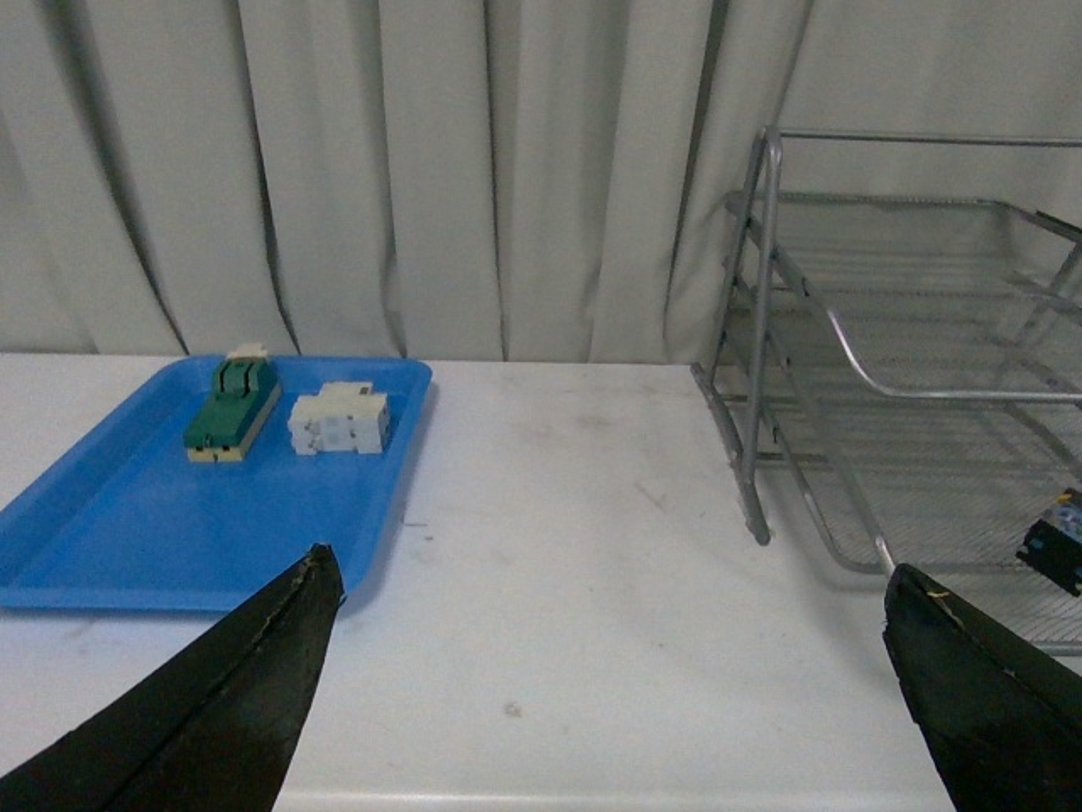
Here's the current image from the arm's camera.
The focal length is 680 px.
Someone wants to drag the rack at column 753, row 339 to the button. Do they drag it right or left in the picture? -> Right
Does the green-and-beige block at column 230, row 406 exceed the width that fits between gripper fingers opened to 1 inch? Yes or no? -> Yes
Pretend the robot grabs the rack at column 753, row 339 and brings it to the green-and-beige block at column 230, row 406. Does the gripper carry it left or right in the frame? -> Left
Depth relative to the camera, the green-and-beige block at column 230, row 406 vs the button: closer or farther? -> Farther
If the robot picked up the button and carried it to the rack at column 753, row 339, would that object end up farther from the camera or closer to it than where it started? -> Farther
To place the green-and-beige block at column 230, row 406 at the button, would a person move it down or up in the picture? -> Down
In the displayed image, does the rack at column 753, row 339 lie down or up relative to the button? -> Up
